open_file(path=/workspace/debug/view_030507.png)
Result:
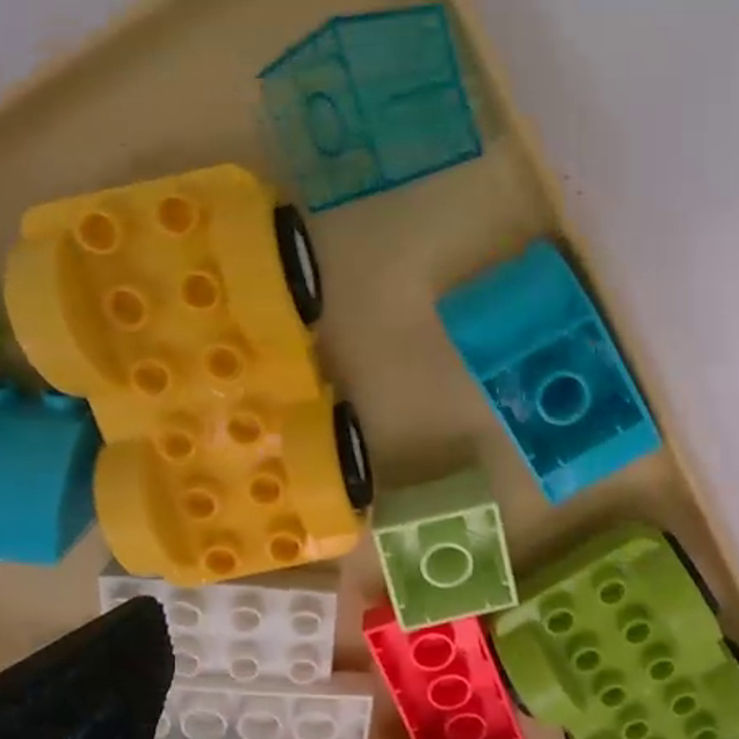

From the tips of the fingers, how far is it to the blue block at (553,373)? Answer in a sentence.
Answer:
From the fingertips, the distance to the blue block at (553,373) comes to 7.4 cm.
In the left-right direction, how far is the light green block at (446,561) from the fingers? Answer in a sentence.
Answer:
Taken left-right from the claw, the light green block at (446,561) is located 0.4 cm to the left.
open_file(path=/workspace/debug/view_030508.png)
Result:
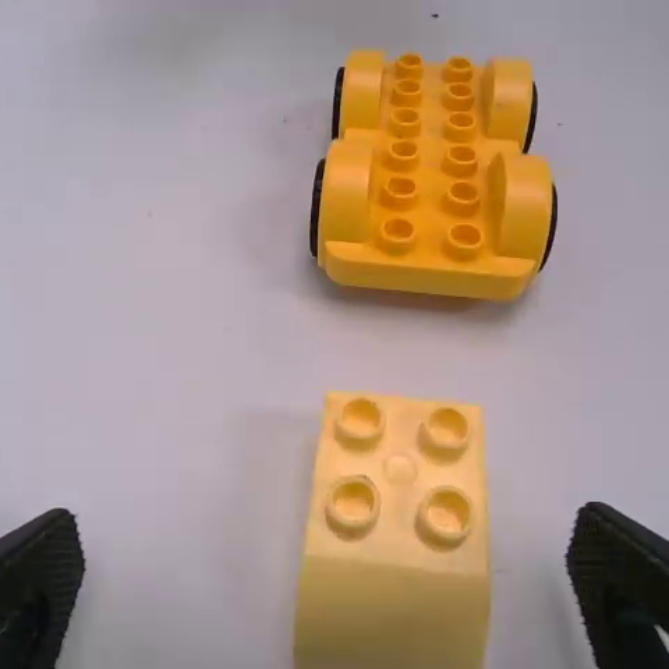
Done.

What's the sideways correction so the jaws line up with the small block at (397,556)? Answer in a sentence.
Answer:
The TCP must translate sideways to align with the small block at (397,556), by 1.2 cm to the right.
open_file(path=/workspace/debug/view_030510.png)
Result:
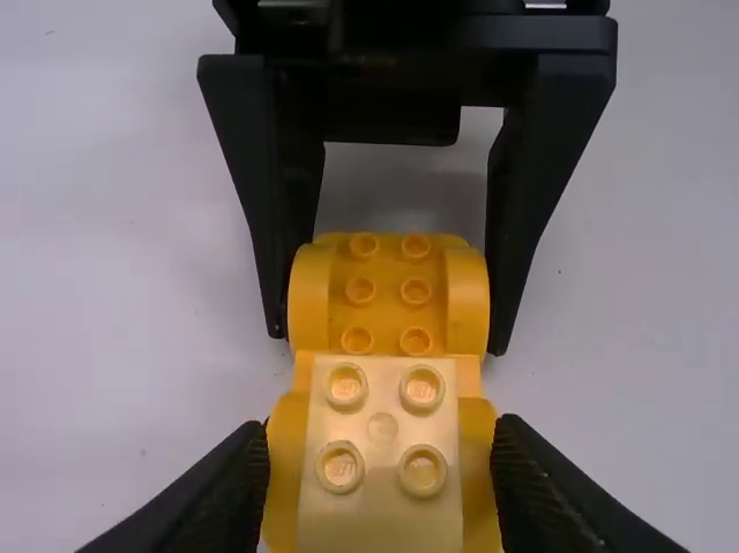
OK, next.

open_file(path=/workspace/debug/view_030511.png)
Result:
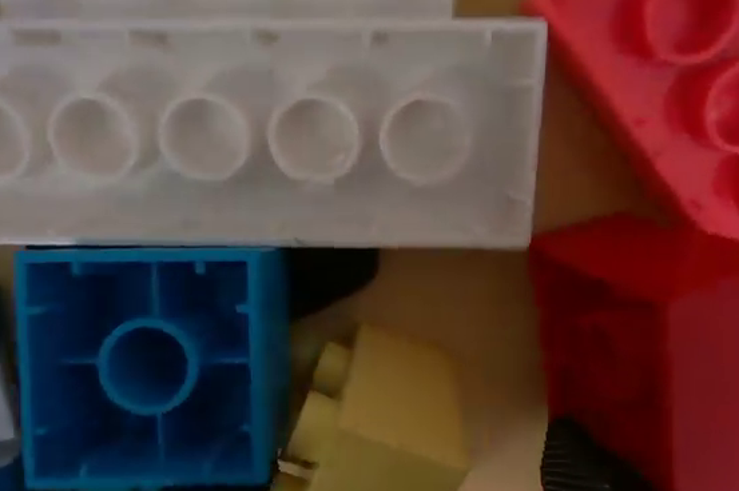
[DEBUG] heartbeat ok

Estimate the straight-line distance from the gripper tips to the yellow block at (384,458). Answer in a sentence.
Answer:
The yellow block at (384,458) is located 2.7 cm from the end effector's fingertips.
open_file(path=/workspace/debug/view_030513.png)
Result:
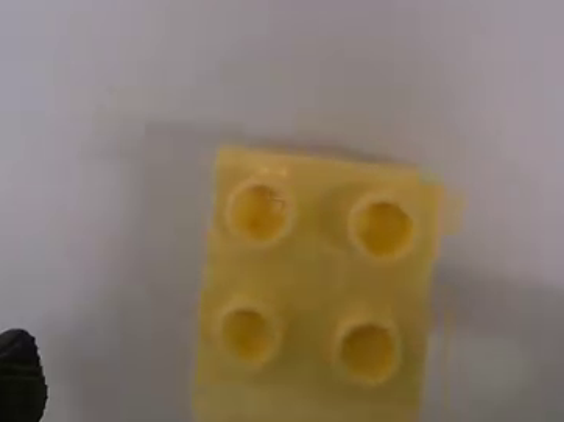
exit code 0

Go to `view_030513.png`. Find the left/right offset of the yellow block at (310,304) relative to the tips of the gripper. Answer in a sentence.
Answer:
In the left-right direction, the yellow block at (310,304) is displaced from the claw by 0.4 cm to the left.
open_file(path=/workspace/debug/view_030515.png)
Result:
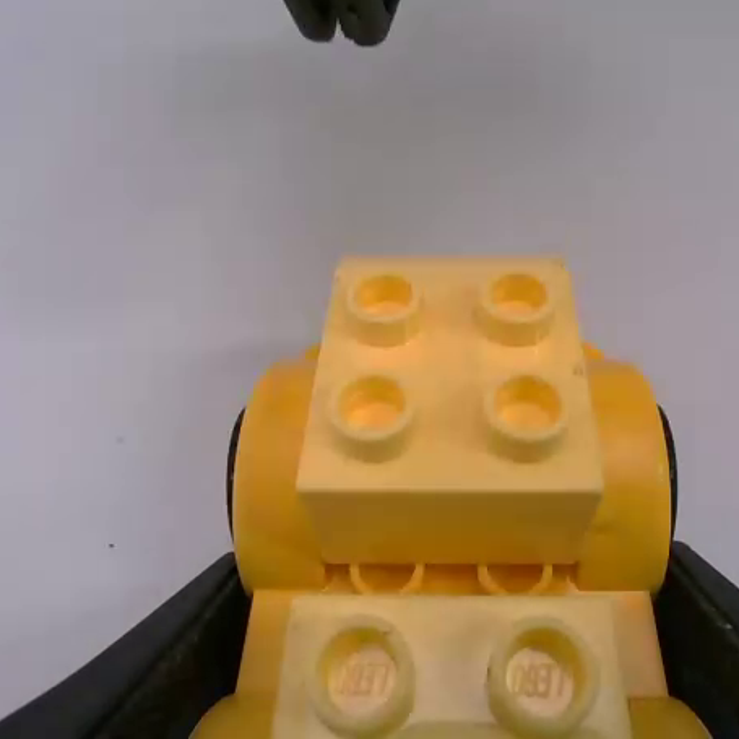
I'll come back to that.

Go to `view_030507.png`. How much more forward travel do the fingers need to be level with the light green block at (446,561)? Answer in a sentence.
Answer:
Counting only the direction the gripper points, the light green block at (446,561) is ahead of the jaw tips by 6.3 cm.
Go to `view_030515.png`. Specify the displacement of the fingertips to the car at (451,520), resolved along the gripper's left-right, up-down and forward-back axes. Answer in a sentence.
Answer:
The three-part move needed to put the fingertips on the car at (451,520) is 0.0 cm to the left, 2.7 cm up and 1.7 cm back.
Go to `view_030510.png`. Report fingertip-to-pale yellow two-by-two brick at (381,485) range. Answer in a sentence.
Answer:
The Euclidean distance from the gripper fingertips to the pale yellow two-by-two brick at (381,485) is 0.8 cm.
